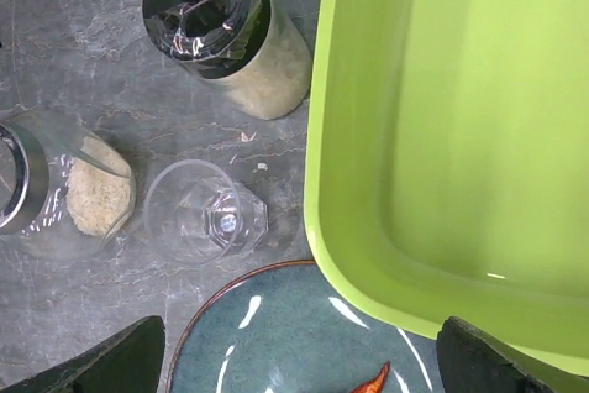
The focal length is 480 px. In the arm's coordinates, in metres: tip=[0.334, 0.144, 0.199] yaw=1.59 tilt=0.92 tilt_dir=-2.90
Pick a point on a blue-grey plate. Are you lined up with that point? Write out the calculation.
Blue-grey plate: at (275, 344)
Where the gripper would land if lowered straight down: (355, 306)
Offset right in the image ≈ -0.070 m
Offset up in the image ≈ -0.032 m
Image right, in the arm's axes = (cos(yaw), sin(yaw)) = (cos(1.59), sin(1.59)) = (-0.019, 1.000)
Image up, in the arm's axes = (-sin(yaw), cos(yaw)) = (-1.000, -0.019)
Move = offset right × image right + offset up × image up = -0.070 × (-0.019, 1.000) + (-0.032) × (-1.000, -0.019) = (0.033, -0.069) m
Goal = tip + move = (0.334, 0.144) + (0.033, -0.069) = (0.367, 0.075) m
Distance to move = √(0.033² + (-0.069)²) = 0.076 m
Lined up (within 0.02 m)? 0.076 ≥ 0.02, so no
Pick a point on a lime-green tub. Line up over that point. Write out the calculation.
Lime-green tub: at (503, 182)
Where the gripper would land if lowered straight down: (355, 306)
Offset right in the image ≈ 0.080 m
Offset up in the image ≈ 0.073 m
Image right, in the arm's axes = (cos(yaw), sin(yaw)) = (cos(1.59), sin(1.59)) = (-0.019, 1.000)
Image up, in the arm's axes = (-sin(yaw), cos(yaw)) = (-1.000, -0.019)
Move = offset right × image right + offset up × image up = 0.080 × (-0.019, 1.000) + 0.073 × (-1.000, -0.019) = (-0.075, 0.079) m
Goal = tip + move = (0.334, 0.144) + (-0.075, 0.079) = (0.259, 0.223) m
Distance to move = √((-0.075)² + 0.079²) = 0.109 m
Lined up before the move (within 0.02 m)? 0.109 ≥ 0.02, so no
